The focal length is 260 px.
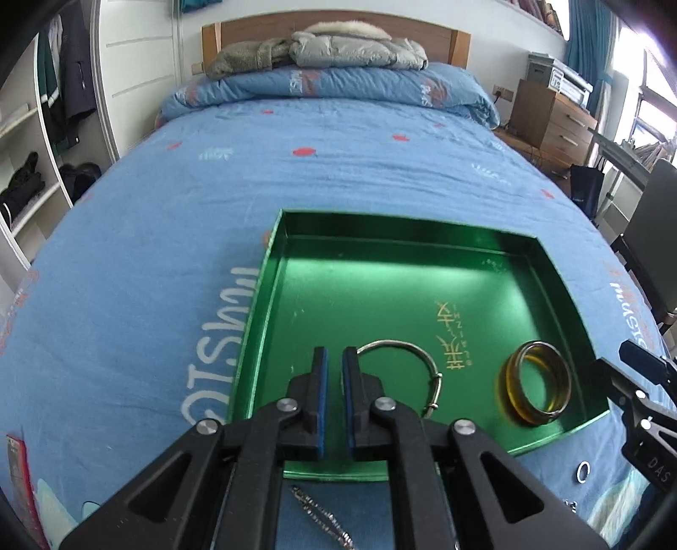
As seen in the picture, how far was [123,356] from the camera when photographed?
0.165 meters

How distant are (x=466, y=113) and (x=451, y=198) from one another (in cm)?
95.0

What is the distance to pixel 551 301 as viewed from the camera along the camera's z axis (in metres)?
0.213

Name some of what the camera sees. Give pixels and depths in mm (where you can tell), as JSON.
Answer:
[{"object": "silver bangle", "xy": [429, 362]}, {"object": "silver chain", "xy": [326, 516]}, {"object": "amber bangle", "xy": [535, 383]}, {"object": "green tray", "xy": [271, 271], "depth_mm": 209}, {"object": "small ring", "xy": [583, 471]}, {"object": "wardrobe", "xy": [26, 148]}]

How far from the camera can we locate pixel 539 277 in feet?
0.770

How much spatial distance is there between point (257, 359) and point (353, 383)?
10.2cm

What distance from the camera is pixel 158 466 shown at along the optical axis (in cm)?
4.3

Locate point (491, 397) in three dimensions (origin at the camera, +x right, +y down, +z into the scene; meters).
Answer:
(0.118, 0.085, 0.158)

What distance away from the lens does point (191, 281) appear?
8.70 inches

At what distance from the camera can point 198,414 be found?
145 mm

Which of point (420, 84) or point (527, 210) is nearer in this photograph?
point (527, 210)

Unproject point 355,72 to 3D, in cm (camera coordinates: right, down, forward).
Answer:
(8.1, -86.2, 79.1)

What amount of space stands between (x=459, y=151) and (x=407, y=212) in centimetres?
37.2

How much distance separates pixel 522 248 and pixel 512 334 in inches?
4.97

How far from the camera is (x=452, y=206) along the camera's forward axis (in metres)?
0.332

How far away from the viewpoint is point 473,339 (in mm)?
192

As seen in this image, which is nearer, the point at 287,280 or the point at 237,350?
the point at 237,350

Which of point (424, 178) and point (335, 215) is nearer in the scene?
point (335, 215)
